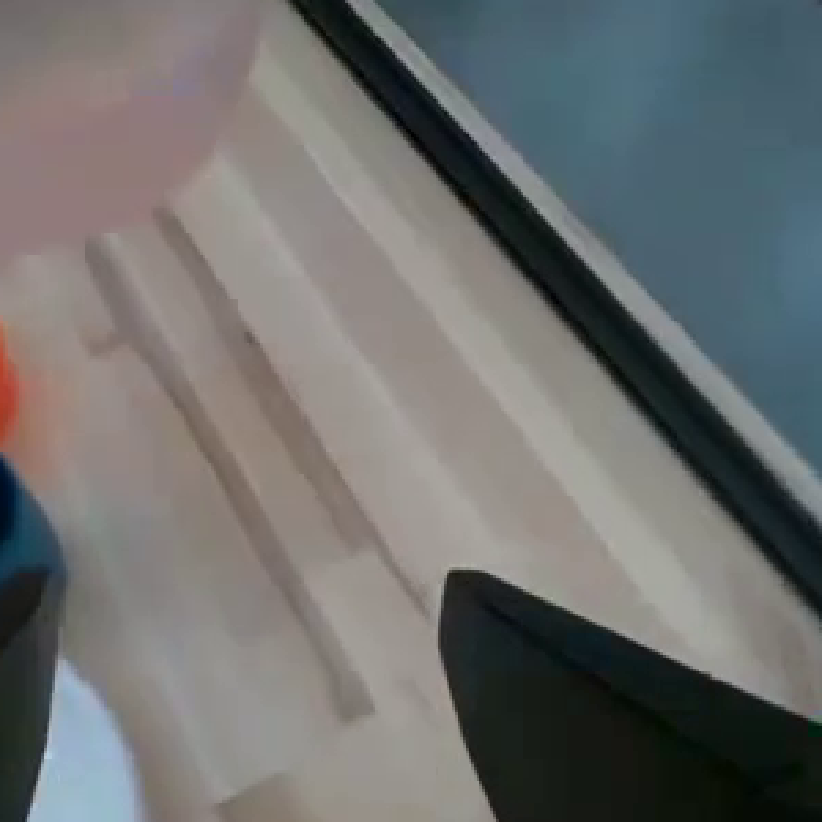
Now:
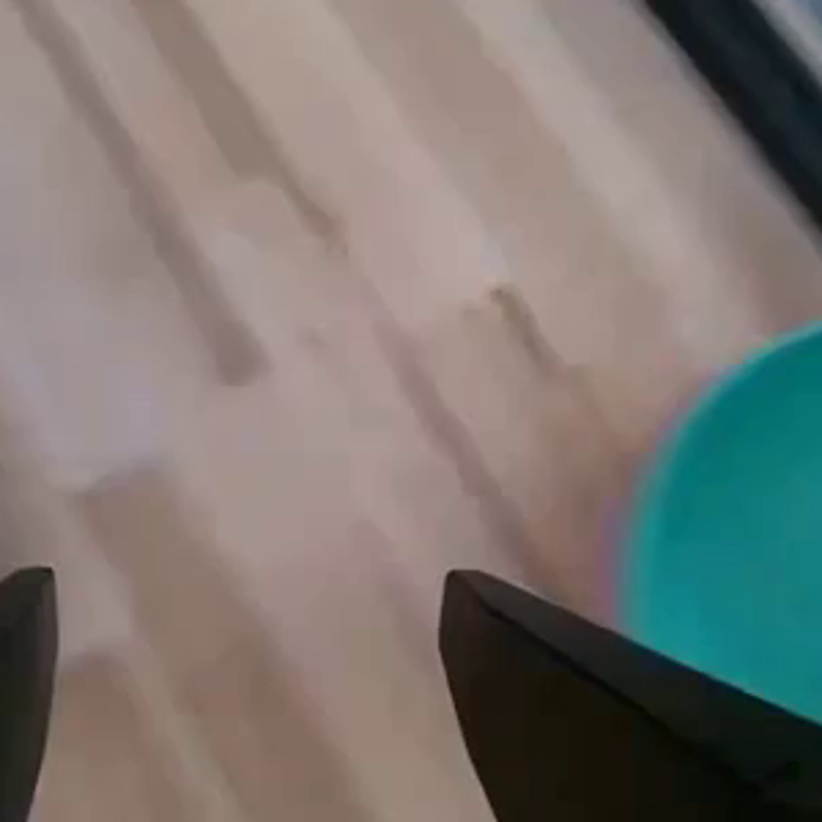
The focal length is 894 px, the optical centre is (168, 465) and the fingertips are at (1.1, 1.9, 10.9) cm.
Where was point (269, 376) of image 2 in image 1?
[374, 715]
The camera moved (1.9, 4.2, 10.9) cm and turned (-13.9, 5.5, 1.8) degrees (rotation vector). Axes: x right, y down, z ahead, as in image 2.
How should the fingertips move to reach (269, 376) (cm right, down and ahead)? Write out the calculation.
Same point in image 1: (374, 715)
Lens distortion: small
With the camera's turn undone = (374, 715) rotated by (13.9, -5.5, -1.8) degrees = (283, 485)
Parallax in y = 485 - 376 = 109 px
Pixels from centre = 485 - 465 = 20 px
Depth = (focal length · move down - pixels from centre · move ahead) / parallax = (894 · 4.2 - 20 · 10.9) / 109 = (3754.8 - 218) / 109 = 3536.8 / 109 = 32.4 cm
Right of the camera = (x - centre x) · depth / focal length = (269 - 168) · 32.4 / 894 = 3.7 cm
Down from the camera = (y - centre y) · depth / focal length = (376 - 465) · 32.4 / 894 = -3.2 cm
From the fingertips = (right, down, depth) - fingertips = (3.7, -3.2, 32.4) - (1.1, 1.9, 10.9) = (2.6, -5.1, 21.5) cm
Between the fingers? no
